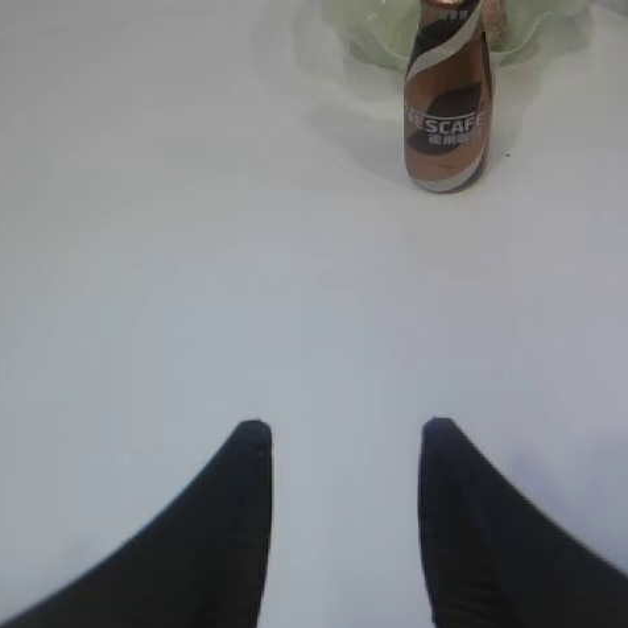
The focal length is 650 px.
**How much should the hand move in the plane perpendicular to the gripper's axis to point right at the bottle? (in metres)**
0.065m right, then 0.046m up.

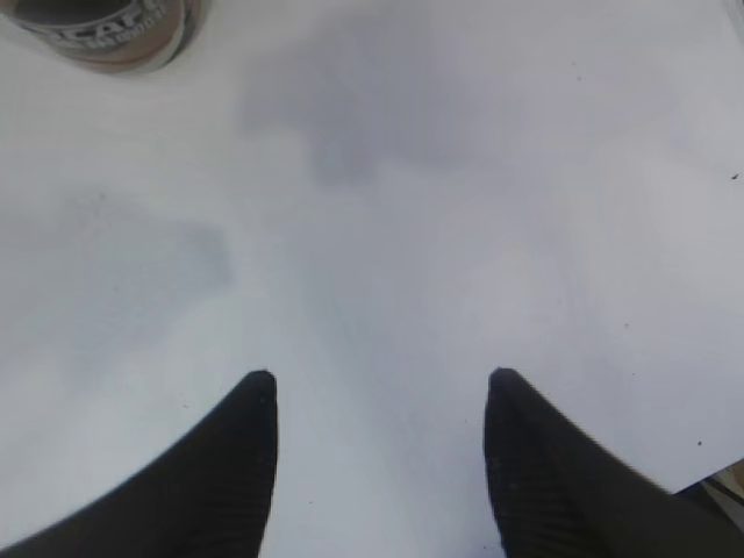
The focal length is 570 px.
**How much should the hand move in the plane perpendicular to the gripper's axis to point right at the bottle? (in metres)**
0.077m left, then 0.074m up.

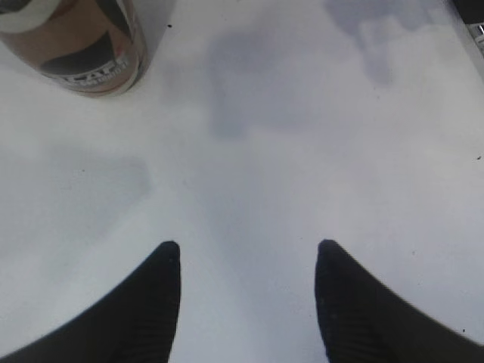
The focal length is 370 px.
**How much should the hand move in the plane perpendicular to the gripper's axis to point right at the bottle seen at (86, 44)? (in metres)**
0.063m left, then 0.066m up.

